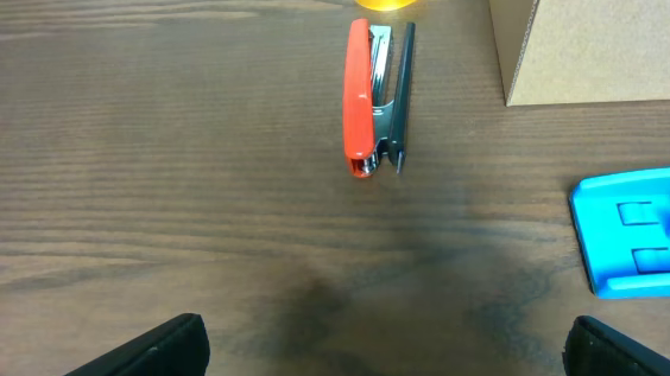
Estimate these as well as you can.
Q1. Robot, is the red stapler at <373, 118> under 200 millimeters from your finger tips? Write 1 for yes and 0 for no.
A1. 1

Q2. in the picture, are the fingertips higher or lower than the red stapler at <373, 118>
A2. lower

